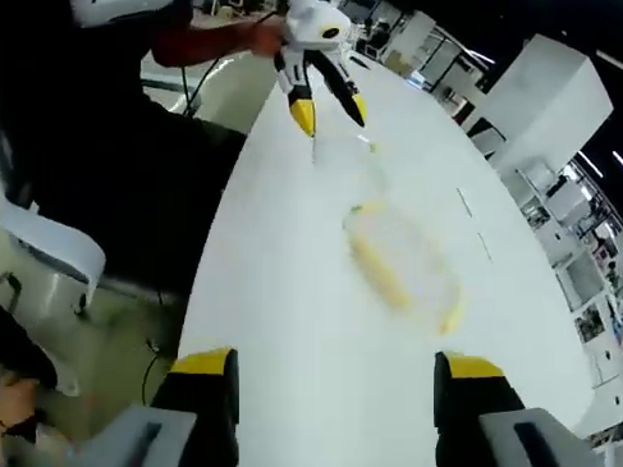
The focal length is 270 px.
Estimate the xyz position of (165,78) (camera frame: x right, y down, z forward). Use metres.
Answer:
(-0.415, -0.427, 0.580)

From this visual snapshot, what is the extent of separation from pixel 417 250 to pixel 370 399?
0.263 meters

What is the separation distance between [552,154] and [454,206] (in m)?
3.250

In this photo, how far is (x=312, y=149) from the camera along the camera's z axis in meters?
0.479

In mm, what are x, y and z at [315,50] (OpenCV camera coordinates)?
(0, -261, 322)

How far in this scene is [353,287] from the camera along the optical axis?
31.8 centimetres

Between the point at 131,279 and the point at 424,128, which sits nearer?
the point at 131,279

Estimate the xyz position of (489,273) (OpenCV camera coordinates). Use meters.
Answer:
(0.381, 0.085, 0.487)

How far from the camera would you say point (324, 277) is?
310mm

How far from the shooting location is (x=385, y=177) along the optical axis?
1.738 feet

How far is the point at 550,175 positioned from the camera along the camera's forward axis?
77.70 inches

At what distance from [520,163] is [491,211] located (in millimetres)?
2660

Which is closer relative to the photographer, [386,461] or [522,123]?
[386,461]

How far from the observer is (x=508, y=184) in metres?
2.548

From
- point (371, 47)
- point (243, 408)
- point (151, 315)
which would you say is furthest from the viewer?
point (371, 47)

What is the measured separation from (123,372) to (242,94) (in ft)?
7.025

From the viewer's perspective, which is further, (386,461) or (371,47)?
(371,47)

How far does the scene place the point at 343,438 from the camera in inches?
7.73

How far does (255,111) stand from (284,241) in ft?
6.176

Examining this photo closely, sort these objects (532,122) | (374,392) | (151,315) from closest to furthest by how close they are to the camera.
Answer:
(374,392) → (151,315) → (532,122)

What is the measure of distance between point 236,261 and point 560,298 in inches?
42.79

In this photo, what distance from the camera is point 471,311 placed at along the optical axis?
38.2cm

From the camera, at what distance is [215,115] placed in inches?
66.21
